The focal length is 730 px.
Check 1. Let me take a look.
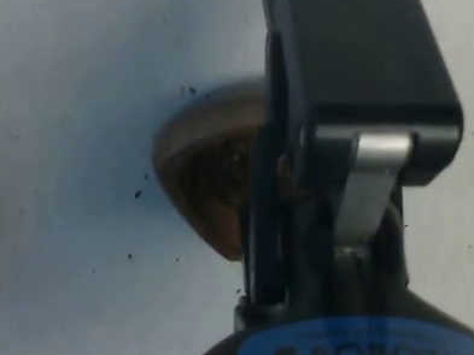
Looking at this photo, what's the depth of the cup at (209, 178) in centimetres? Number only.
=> 30.4
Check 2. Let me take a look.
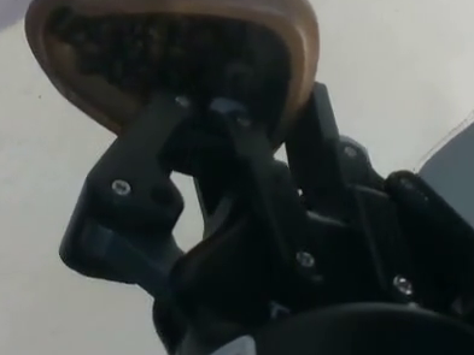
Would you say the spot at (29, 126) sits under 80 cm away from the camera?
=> yes
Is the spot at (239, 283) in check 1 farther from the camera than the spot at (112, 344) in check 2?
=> no
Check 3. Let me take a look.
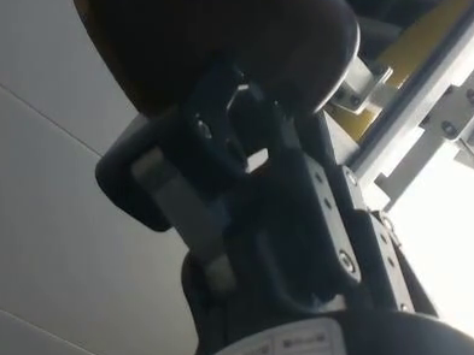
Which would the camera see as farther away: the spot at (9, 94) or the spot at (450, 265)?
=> spot at (450, 265)
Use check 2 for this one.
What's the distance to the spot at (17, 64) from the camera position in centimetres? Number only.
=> 38.8
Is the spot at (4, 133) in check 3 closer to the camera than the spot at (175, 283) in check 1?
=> no
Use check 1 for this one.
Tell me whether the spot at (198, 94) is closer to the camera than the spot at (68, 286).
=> yes
